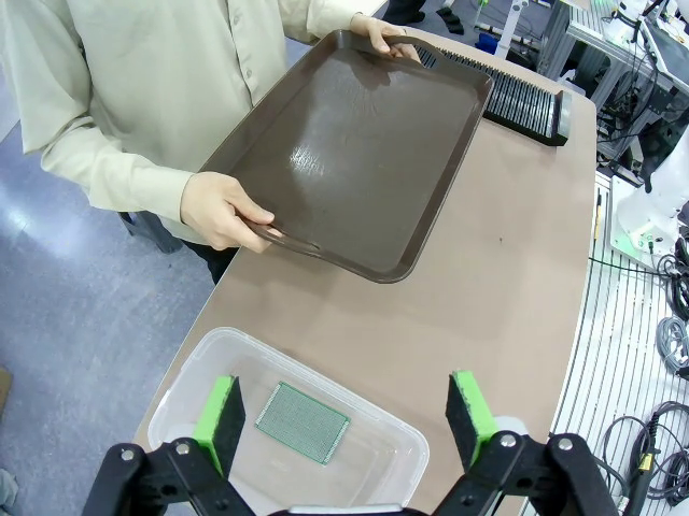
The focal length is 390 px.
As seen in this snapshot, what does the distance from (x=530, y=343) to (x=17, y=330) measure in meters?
2.10

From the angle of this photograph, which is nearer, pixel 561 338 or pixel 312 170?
pixel 312 170

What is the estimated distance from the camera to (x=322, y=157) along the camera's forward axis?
0.51 m

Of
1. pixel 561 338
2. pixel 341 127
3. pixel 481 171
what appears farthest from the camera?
pixel 481 171

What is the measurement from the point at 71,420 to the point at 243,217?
151.0cm

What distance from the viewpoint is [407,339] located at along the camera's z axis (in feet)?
1.93

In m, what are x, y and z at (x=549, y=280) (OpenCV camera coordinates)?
(0.367, 0.030, 0.632)

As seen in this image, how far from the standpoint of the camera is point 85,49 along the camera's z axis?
1.187 ft

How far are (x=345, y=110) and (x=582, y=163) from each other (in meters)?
0.58

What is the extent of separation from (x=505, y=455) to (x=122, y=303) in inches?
67.93

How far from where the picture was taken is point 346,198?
1.574 feet

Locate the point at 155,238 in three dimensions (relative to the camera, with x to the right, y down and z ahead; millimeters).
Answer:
(-793, -106, 1499)

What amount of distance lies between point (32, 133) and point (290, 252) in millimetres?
445

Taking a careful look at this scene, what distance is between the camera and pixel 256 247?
427 millimetres

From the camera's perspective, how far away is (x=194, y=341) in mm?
578

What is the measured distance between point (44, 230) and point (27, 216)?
22.3 cm

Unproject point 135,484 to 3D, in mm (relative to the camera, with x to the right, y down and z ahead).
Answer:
(-57, 60, 83)

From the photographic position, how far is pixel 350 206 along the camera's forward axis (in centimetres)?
47.5

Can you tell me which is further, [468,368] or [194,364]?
[468,368]

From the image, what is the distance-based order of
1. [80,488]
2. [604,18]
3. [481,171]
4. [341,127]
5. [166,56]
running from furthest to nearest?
[604,18]
[80,488]
[481,171]
[341,127]
[166,56]

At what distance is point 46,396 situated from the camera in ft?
4.25

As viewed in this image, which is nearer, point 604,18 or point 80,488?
point 80,488

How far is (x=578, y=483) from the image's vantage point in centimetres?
7.6
